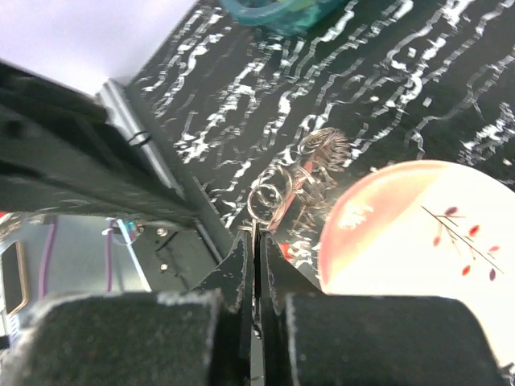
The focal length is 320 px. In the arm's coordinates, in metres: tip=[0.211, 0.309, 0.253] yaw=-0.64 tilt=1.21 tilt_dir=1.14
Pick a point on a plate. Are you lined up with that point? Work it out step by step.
Plate: at (422, 228)
Going straight down, the gripper lands at: (361, 264)
Error right in the picture: about 0.066 m
Error up in the picture: about 0.034 m
Picture right, in the arm's axes = (cos(yaw), sin(yaw)) = (cos(-0.64), sin(-0.64)) = (0.802, -0.597)
Picture up, in the arm's axes = (-sin(yaw), cos(yaw)) = (0.597, 0.802)
Move = error right * picture right + error up * picture up = 0.066 * (0.802, -0.597) + 0.034 * (0.597, 0.802) = (0.073, -0.012) m
New position = tip + move = (0.211, 0.309) + (0.073, -0.012) = (0.284, 0.297) m
Length of the move = sqrt(0.073^2 + (-0.012)^2) = 0.074 m
Lined up (within 0.02 m)? 0.074 >= 0.02, so no
